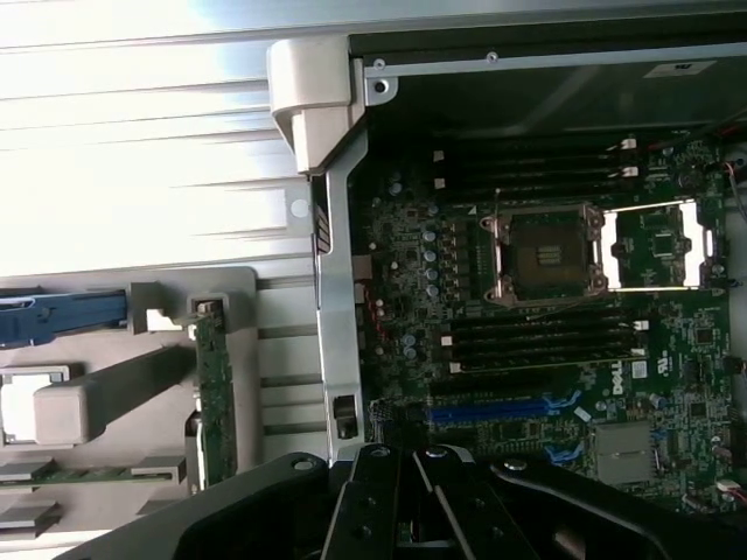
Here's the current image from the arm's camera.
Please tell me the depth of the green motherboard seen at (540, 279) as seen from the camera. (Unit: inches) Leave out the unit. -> 13.9
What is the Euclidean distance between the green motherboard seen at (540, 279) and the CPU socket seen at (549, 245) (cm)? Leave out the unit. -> 2.7
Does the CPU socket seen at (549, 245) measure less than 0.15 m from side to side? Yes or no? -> yes
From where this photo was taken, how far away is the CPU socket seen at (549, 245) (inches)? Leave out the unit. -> 13.8
